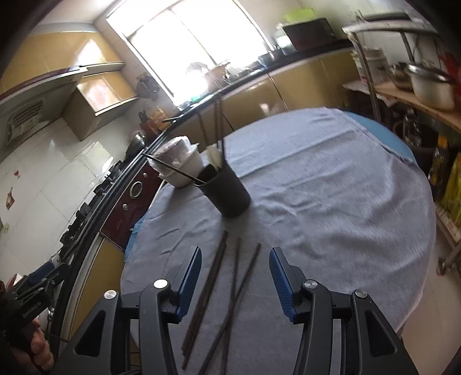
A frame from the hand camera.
How big is the black holder at (x=223, y=188) along its longest side (centimeters)? Digits only.
Answer:
12.2
Estimate the black holder at (x=223, y=188)'s real width, not how big it looks in the image. Give it in centimeters. Digits only.
Answer:
7.0
Which lies at the greater depth: the chopstick at (x=228, y=318) or the black holder at (x=223, y=188)?
Answer:
black holder
